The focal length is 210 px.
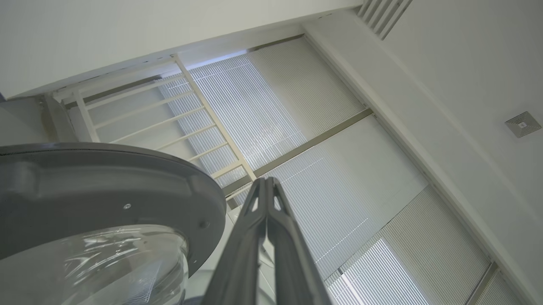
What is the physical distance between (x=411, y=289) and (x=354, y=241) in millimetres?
471

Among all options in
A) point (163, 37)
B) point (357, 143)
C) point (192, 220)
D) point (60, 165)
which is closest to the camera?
point (60, 165)

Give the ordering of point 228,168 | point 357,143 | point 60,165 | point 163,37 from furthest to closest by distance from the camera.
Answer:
point 357,143 → point 228,168 → point 163,37 → point 60,165

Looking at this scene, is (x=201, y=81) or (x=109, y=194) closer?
(x=109, y=194)

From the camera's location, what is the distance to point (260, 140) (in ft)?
4.80

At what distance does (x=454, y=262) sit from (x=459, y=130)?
36.72 inches

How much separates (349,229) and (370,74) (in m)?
1.17

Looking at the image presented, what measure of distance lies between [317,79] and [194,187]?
168.7 cm

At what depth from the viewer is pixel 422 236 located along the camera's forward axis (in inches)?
55.92

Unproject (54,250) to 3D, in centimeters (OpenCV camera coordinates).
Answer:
(-18.6, 8.8, 16.8)

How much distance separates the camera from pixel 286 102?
1.60 m

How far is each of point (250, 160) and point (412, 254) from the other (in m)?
1.27

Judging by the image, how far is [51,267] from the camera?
0.546 ft

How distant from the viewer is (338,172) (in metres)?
1.49

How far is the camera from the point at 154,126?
1348 mm

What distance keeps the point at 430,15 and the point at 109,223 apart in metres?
1.75

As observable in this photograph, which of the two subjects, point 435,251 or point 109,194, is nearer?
point 109,194

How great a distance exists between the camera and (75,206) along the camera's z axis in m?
0.16

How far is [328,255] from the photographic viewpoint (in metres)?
1.29

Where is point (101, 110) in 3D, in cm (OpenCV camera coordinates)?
(-111.7, -25.2, 133.0)

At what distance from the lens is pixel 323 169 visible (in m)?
1.48

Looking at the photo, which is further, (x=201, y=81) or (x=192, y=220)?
(x=201, y=81)

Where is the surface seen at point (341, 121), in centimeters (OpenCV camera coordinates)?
(56.8, -21.4, 164.2)
